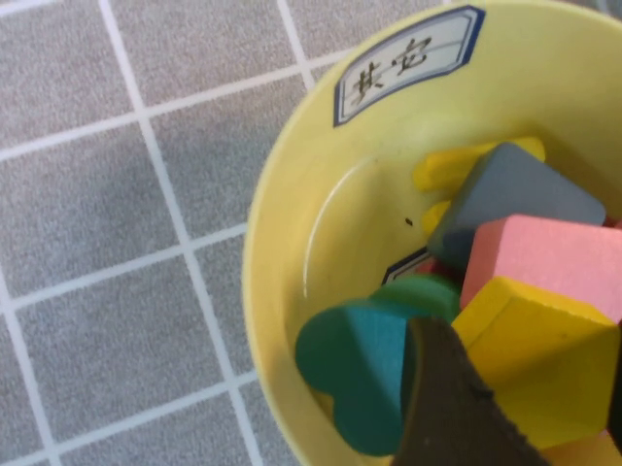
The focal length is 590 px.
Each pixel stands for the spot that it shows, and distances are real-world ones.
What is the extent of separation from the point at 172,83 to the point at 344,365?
11.1 centimetres

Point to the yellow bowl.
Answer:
(263,244)

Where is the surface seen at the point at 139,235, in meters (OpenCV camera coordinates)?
(-0.053, -0.002, 0.183)

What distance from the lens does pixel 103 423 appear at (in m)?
0.176

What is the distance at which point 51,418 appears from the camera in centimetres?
17.3

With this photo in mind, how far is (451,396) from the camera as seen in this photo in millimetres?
82

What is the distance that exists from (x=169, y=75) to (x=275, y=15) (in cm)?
4.0

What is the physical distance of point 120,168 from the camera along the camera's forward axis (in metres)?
0.186

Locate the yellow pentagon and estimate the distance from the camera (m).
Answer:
(539, 350), 0.111 m

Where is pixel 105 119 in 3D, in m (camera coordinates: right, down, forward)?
(-0.065, -0.038, 0.188)

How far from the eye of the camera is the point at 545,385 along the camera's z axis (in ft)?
0.373

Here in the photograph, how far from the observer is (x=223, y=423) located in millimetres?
182

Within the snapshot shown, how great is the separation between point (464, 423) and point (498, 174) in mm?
89

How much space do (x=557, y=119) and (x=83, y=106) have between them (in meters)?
0.140

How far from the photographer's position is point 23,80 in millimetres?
187

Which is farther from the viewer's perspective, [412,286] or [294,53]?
[294,53]

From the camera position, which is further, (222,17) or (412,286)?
(222,17)

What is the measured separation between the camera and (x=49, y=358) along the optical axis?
6.90 inches
